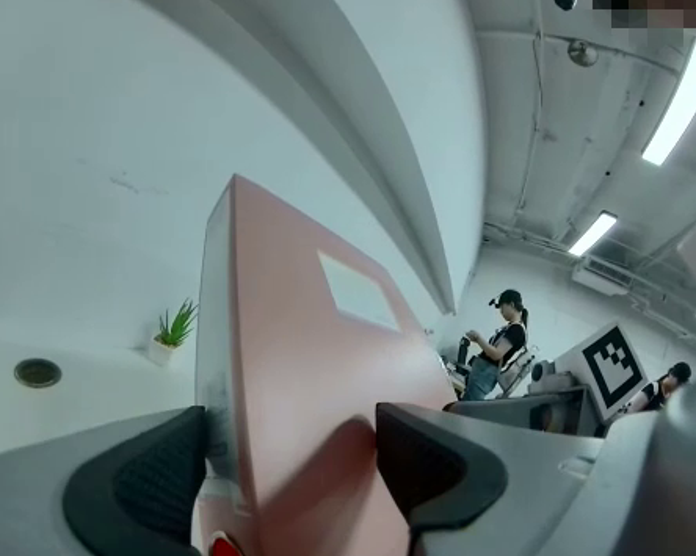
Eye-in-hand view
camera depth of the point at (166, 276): 34.9 centimetres.
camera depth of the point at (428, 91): 70.1 centimetres.
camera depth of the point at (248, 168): 43.7 centimetres.
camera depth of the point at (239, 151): 40.9 centimetres.
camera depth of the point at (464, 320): 436.9 centimetres.
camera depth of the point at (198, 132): 33.0 centimetres.
